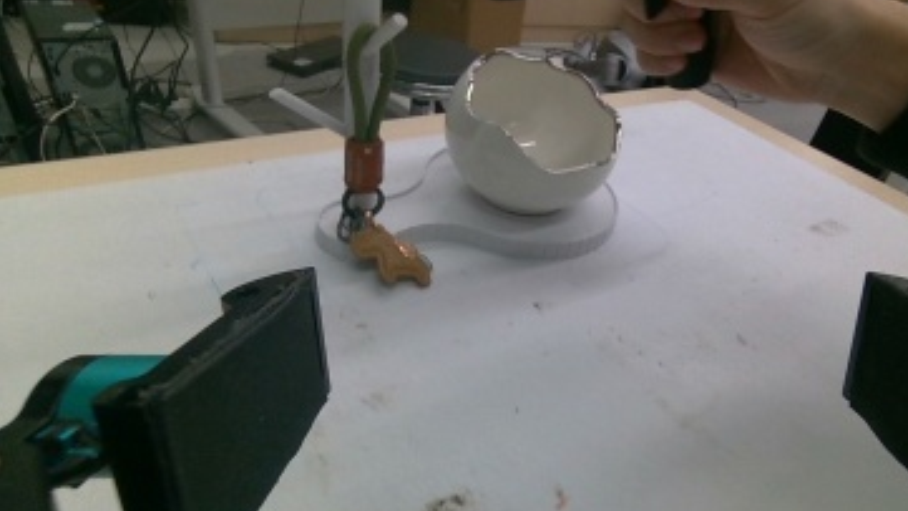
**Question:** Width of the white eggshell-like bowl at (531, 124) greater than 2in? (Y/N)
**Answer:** Y

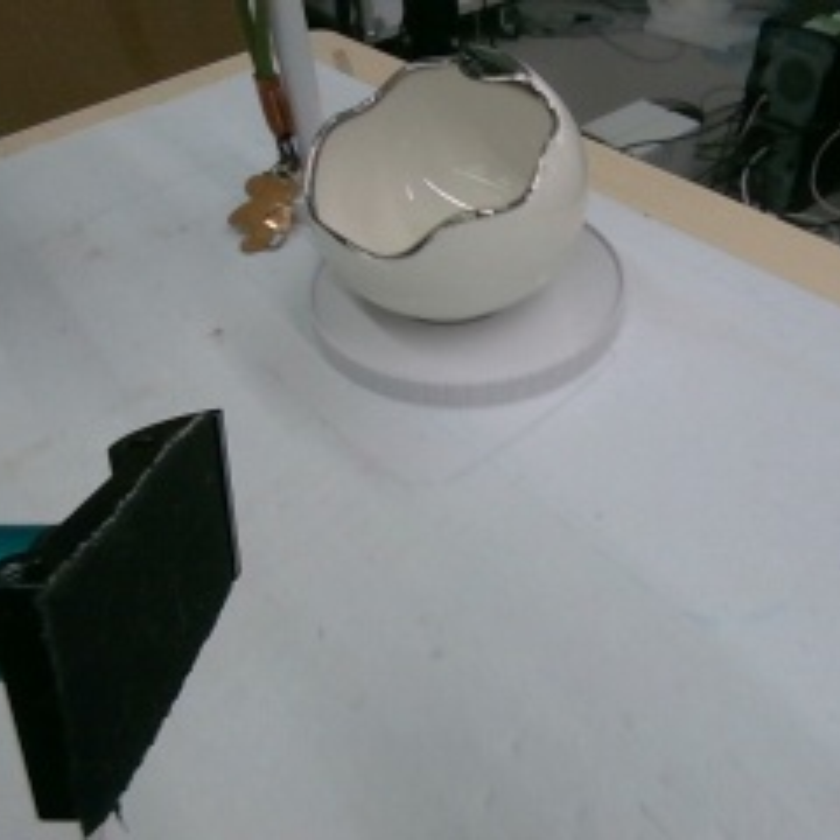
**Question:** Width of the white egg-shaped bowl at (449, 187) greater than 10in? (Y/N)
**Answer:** N

